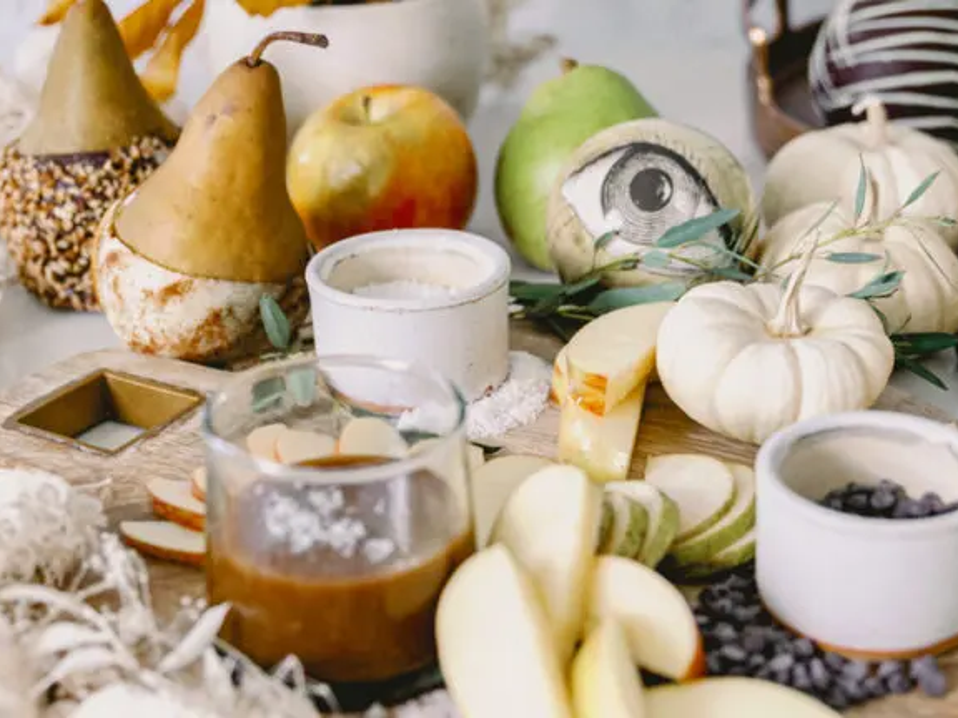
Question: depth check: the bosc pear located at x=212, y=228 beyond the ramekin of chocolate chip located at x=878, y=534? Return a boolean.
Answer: True

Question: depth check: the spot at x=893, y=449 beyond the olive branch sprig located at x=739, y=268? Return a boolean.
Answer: False

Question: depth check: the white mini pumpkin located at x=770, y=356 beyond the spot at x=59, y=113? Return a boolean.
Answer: False

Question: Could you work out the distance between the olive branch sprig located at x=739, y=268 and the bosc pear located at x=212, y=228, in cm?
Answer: 18.9 centimetres.

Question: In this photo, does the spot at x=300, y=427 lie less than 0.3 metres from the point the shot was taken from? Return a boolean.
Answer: False

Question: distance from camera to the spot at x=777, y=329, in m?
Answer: 0.692 metres.

